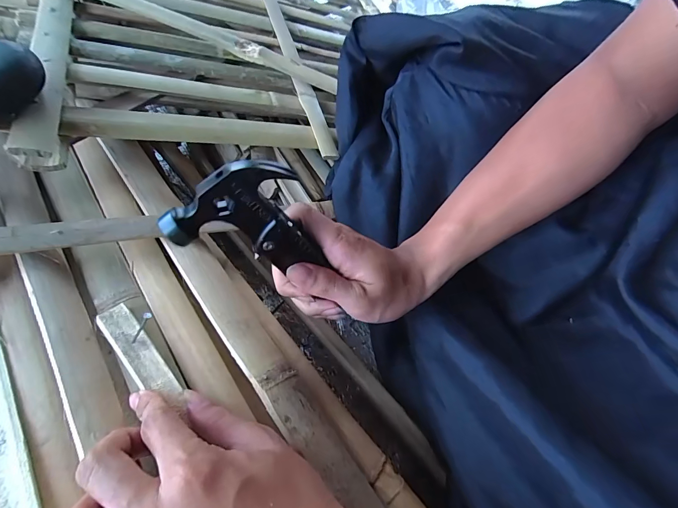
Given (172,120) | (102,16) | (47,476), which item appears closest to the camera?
(47,476)

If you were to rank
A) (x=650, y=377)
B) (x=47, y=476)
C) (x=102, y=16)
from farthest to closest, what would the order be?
1. (x=102, y=16)
2. (x=650, y=377)
3. (x=47, y=476)

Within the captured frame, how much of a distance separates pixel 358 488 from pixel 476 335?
14.1cm

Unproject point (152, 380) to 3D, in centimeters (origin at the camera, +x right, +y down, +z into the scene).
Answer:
(-12.2, 8.2, 23.0)

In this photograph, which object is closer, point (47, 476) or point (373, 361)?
point (47, 476)

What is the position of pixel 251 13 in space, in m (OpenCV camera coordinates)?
(-0.123, -0.339, 0.498)

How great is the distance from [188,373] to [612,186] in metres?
0.380

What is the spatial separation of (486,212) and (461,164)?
79 mm

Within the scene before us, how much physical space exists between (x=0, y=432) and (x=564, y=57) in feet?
1.687

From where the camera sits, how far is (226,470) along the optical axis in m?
0.168

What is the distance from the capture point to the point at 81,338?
0.769 ft

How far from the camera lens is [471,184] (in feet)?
1.006

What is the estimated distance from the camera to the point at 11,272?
0.248 metres

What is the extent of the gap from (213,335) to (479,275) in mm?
252

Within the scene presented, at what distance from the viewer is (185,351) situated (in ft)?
0.832

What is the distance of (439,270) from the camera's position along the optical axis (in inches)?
11.44

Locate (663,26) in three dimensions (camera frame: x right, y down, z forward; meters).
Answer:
(0.213, -0.150, 0.231)

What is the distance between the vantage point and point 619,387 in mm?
273

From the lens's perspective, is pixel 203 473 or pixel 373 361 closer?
pixel 203 473

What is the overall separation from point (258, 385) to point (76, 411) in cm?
10.5

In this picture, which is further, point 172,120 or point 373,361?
point 373,361

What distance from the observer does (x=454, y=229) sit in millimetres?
290

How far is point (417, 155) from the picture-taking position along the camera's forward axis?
1.173 feet
